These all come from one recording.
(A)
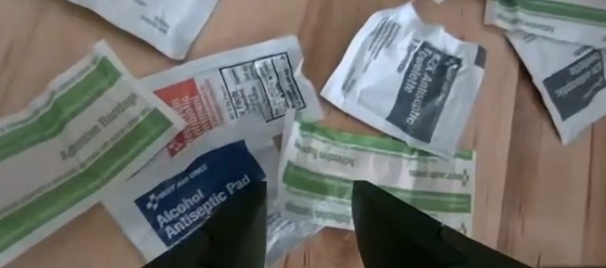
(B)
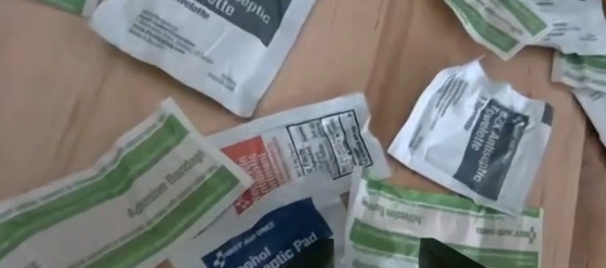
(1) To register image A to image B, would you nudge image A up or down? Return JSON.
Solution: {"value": "down"}
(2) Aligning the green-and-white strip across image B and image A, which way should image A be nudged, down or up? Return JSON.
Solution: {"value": "down"}
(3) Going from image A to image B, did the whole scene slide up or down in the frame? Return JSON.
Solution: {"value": "down"}
